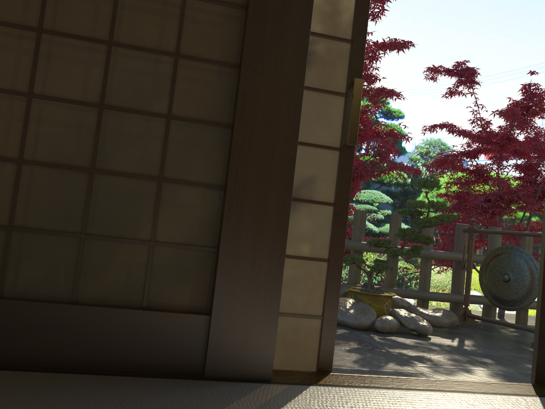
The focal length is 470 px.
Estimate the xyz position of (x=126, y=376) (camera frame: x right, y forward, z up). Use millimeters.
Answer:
(-518, 1674, -609)

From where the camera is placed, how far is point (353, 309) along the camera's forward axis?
3.87m

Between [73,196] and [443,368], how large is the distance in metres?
2.26

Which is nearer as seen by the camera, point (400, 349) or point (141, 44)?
point (141, 44)

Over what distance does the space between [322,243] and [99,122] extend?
41.2 inches

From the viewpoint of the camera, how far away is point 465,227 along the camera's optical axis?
511 cm

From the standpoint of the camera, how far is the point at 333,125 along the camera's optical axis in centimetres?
212

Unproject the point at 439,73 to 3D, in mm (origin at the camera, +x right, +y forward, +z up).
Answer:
(2512, 7084, 1969)

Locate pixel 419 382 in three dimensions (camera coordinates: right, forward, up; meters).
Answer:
(0.64, 2.06, -0.78)

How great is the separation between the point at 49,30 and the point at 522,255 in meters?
4.07

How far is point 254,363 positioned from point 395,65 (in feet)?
26.6

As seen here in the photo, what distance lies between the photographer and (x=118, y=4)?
1843 mm

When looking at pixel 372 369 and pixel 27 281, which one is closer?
pixel 27 281

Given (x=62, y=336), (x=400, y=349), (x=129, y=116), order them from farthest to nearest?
(x=400, y=349), (x=129, y=116), (x=62, y=336)

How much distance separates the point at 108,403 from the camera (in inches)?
55.5

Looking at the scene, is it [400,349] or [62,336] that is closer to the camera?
[62,336]

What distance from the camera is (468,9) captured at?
8.91 meters

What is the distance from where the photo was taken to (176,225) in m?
1.86

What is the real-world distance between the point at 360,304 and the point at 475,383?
5.86ft

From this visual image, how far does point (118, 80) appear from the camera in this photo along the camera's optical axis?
183cm

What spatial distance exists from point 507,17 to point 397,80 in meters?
2.35

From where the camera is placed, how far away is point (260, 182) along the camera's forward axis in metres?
1.84

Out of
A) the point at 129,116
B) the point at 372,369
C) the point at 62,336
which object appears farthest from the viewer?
the point at 372,369
